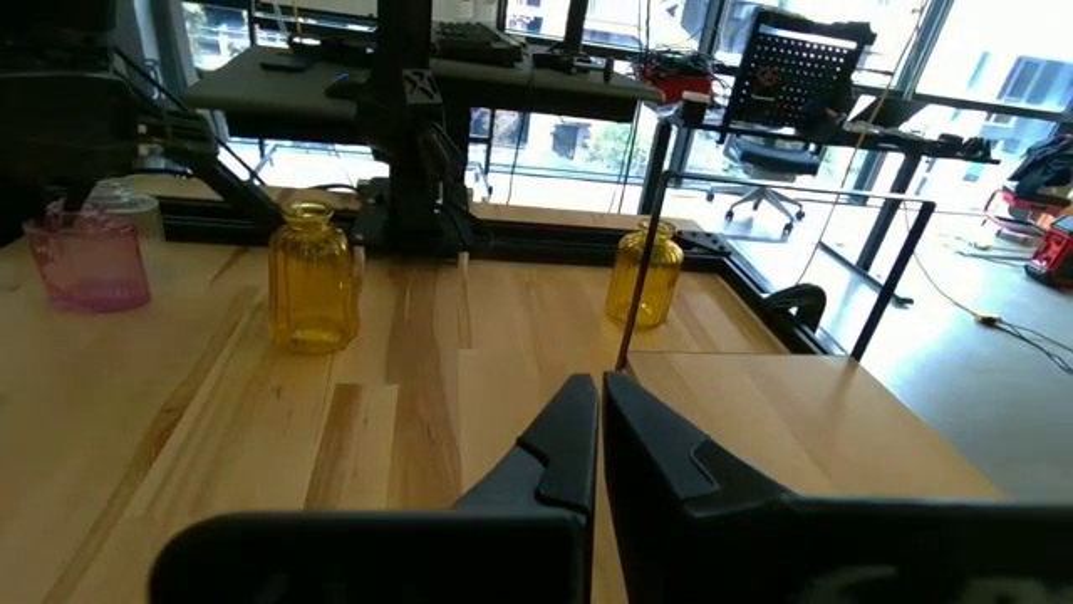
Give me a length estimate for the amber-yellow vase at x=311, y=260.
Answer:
around 11.3 centimeters
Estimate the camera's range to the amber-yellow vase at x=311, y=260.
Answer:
around 39.1 centimeters
